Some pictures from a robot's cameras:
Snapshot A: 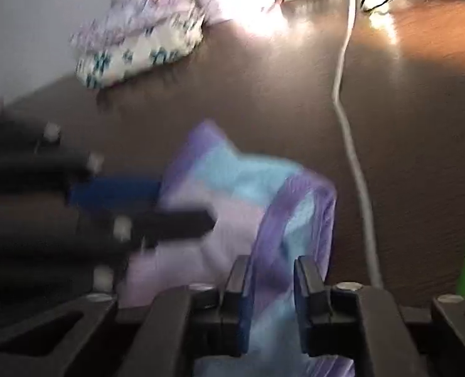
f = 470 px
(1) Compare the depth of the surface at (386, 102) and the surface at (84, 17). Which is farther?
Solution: The surface at (84, 17).
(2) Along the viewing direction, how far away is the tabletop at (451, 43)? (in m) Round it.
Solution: 0.33 m.
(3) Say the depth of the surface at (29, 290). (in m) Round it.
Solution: 0.15 m.
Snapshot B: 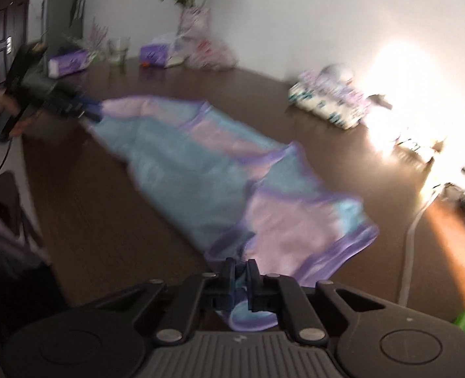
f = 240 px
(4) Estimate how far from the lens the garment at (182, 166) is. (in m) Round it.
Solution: 0.29 m.
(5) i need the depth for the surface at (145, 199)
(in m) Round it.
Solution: 0.24 m.
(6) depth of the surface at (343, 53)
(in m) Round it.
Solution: 0.63 m.
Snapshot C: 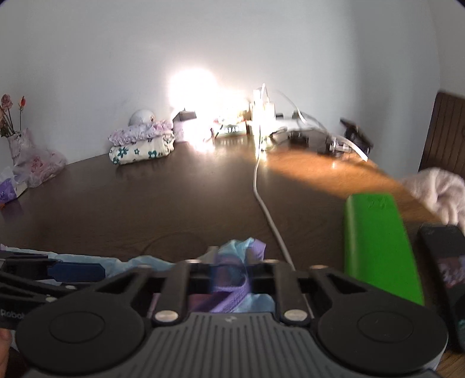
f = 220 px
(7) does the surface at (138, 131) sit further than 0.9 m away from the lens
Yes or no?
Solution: No.
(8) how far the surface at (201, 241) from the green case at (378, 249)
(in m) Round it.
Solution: 0.18 m.
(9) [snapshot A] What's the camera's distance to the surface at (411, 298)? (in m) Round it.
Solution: 0.17 m.
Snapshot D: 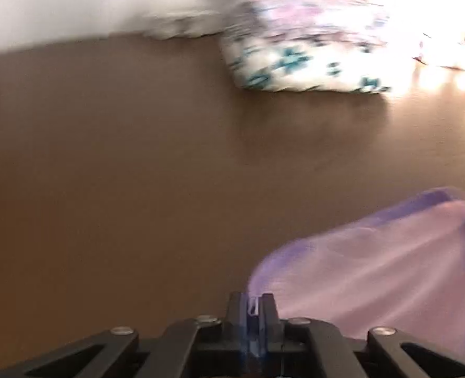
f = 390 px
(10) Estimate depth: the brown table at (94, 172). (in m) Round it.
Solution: 0.28 m.
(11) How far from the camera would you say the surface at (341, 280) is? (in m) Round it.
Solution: 0.19 m.
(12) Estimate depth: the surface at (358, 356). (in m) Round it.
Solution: 0.09 m.
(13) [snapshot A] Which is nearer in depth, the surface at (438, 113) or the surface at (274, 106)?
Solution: The surface at (438, 113).
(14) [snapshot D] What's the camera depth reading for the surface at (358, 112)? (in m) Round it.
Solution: 0.36 m.
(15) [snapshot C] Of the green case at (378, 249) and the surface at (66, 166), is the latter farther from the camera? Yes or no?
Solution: Yes.
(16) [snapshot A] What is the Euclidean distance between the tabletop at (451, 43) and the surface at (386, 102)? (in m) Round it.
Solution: 0.09 m.
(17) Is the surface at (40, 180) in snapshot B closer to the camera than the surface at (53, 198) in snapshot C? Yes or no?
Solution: Yes.
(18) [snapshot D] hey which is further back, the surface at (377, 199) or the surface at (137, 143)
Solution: The surface at (137, 143).
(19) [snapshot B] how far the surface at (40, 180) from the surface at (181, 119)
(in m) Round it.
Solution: 0.25 m.
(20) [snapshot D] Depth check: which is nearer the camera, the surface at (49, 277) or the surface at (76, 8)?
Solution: The surface at (49, 277).
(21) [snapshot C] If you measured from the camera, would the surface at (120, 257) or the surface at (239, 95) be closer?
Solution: The surface at (120, 257).
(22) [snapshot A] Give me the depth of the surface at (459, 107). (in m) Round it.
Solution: 0.26 m.
